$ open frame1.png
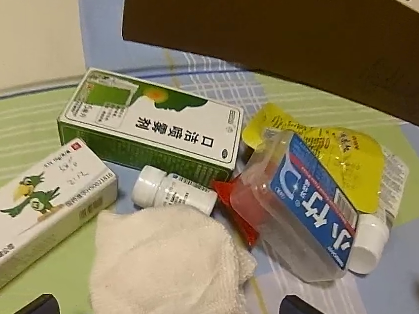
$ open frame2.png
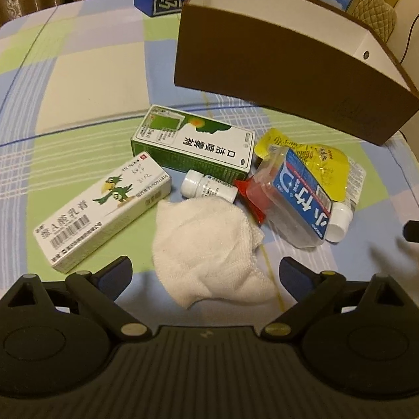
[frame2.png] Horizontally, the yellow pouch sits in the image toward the right.
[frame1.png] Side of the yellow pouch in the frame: right.
